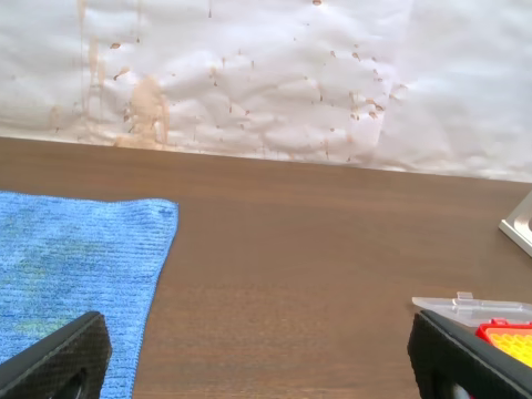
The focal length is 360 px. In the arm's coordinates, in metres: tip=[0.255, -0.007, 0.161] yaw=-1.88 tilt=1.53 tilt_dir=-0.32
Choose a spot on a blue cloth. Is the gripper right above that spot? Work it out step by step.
Blue cloth: at (20, 259)
Where the gripper would land: below the picture
Offset right in the picture ≈ -0.212 m
Offset up in the picture ≈ 0.188 m
Picture right, in the arm's axes = (cos(yaw), sin(yaw)) = (cos(-1.88), sin(-1.88)) = (-0.304, -0.953)
Picture up, in the arm's axes = (-sin(yaw), cos(yaw)) = (0.953, -0.304)
Move = offset right × picture right + offset up × picture up = -0.212 × (-0.304, -0.953) + 0.188 × (0.953, -0.304) = (0.244, 0.145) m
Goal = tip + move = (0.255, -0.007) + (0.244, 0.145) = (0.499, 0.138) m
Distance to move = √(0.244² + 0.145²) = 0.284 m
Lined up (within 0.02 m)? 0.284 ≥ 0.02, so no
